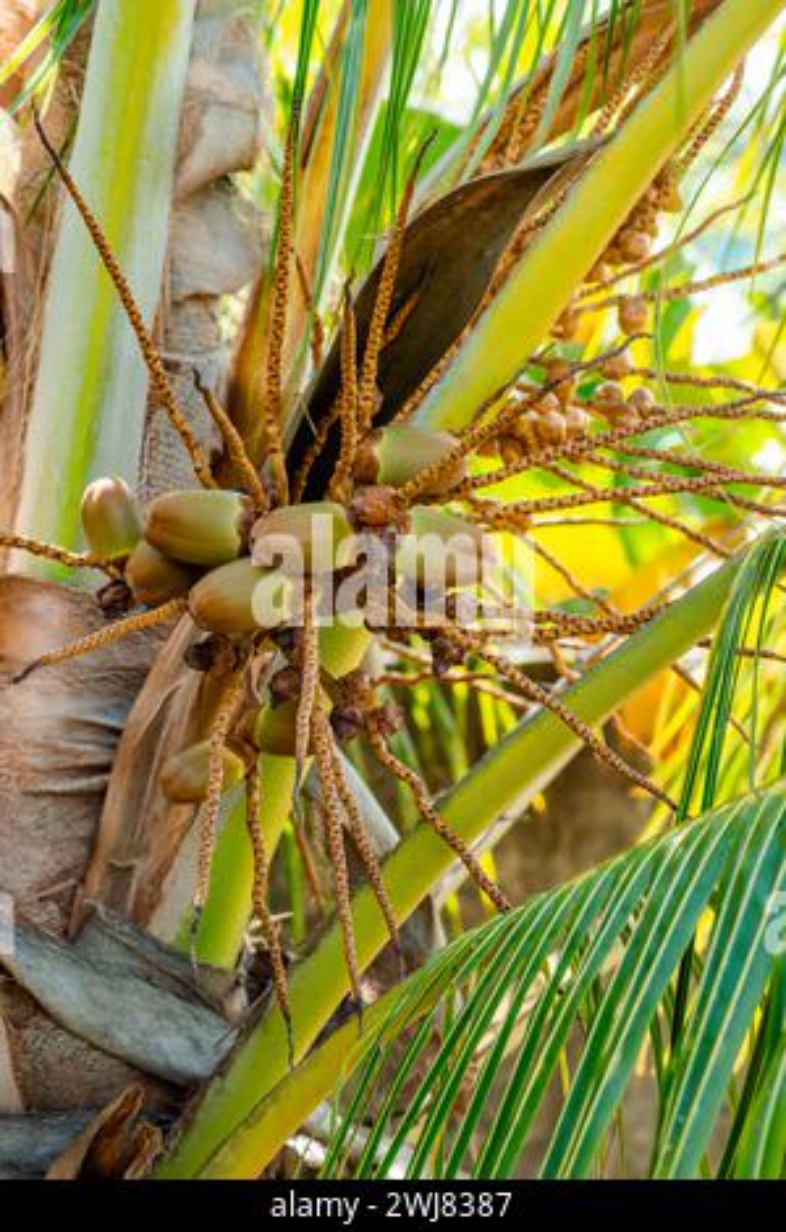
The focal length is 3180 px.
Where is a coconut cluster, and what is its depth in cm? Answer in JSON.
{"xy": [276, 572], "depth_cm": 263.7}
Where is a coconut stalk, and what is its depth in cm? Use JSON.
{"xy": [423, 874], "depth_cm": 285.0}
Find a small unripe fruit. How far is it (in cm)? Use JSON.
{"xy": [407, 457], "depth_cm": 269.0}
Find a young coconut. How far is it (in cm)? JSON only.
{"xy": [200, 525], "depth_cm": 265.7}
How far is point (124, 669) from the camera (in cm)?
318.4
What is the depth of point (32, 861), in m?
3.082
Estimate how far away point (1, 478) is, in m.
3.243
